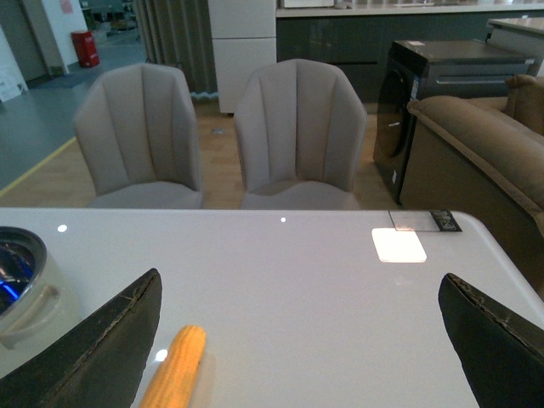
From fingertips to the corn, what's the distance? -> 346 millimetres
